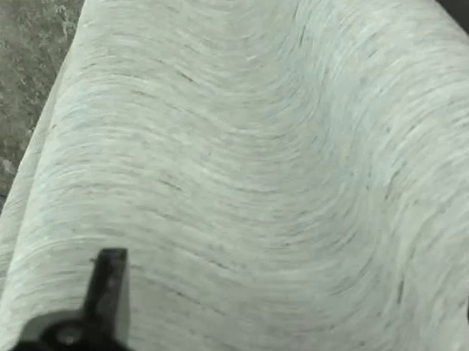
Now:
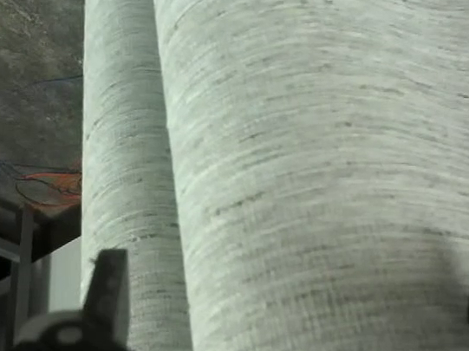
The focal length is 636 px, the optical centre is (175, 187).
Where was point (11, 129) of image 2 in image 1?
out of view
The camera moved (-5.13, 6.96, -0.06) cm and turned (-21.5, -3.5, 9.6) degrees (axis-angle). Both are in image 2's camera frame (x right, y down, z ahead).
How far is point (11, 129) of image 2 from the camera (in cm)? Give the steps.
Same point in image 1: out of view, so can't triangulate
Estimated depth ~ 214.9 cm
